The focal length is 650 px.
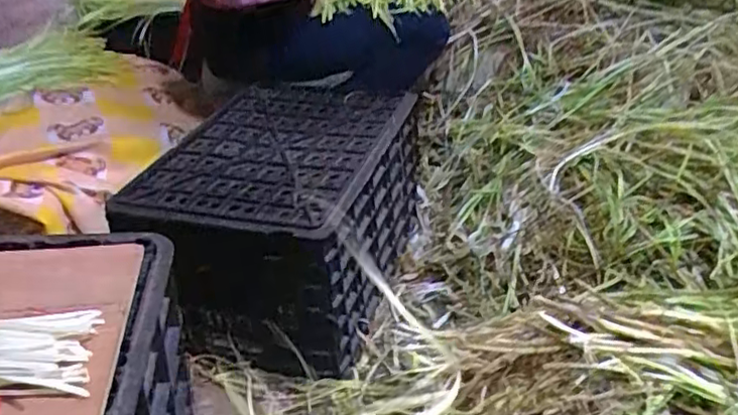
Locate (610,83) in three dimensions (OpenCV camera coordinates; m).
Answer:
(0.486, -0.251, 1.302)

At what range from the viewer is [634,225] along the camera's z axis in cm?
94.6

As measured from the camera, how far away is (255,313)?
3.067ft

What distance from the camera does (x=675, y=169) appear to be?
1.00 meters

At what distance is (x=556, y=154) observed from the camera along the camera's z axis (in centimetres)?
115.5

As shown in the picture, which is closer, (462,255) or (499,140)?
(462,255)

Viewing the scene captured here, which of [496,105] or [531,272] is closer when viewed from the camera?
[531,272]

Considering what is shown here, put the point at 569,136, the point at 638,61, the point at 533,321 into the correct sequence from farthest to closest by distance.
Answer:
the point at 638,61 > the point at 569,136 > the point at 533,321

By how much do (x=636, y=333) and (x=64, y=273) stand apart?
1.937 ft

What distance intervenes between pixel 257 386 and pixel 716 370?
2.067 feet

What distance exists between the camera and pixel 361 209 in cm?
93.7

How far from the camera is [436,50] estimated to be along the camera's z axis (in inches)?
56.98

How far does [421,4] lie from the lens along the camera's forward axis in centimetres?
140.1

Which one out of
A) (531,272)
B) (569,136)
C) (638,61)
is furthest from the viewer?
(638,61)

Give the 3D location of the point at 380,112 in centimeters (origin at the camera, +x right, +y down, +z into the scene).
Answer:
(1.9, -15.8, 107.6)

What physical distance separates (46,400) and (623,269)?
0.76 meters

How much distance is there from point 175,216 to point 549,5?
3.302ft

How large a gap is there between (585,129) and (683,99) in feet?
0.84

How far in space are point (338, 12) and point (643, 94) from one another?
0.66 m

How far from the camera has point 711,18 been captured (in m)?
1.42

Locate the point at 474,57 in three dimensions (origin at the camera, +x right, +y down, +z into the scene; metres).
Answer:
(0.242, -0.344, 1.485)

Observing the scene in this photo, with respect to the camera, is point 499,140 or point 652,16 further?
point 652,16

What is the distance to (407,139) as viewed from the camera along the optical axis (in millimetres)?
1177
